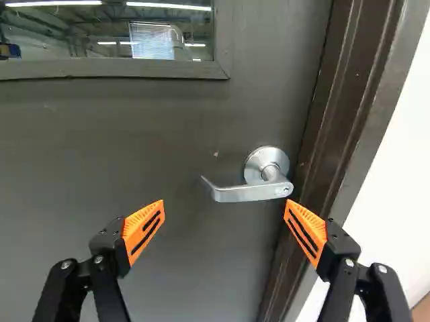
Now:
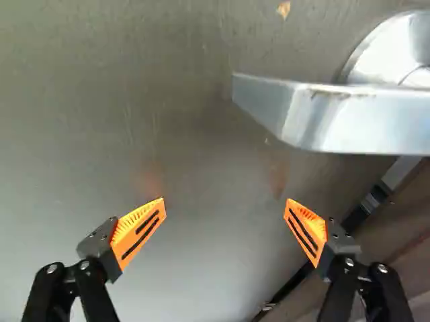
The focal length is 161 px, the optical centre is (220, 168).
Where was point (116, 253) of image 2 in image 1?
moved
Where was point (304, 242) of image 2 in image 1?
on the gripper
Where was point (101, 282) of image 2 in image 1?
on the gripper
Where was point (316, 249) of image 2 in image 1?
on the gripper
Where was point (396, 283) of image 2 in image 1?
on the gripper
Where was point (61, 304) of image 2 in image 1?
on the gripper
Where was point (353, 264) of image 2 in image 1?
on the gripper
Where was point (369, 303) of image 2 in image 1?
on the gripper
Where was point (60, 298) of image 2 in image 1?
on the gripper
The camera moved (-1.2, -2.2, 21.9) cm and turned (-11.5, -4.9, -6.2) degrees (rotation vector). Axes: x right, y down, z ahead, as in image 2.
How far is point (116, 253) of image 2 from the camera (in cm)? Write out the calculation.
In image 1: it moved, so can't triangulate
Depth by eye ~ 11.2 cm
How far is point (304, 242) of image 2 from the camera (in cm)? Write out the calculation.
In image 1: it moves with the camera, so can't triangulate
Depth by eye ~ 14.1 cm
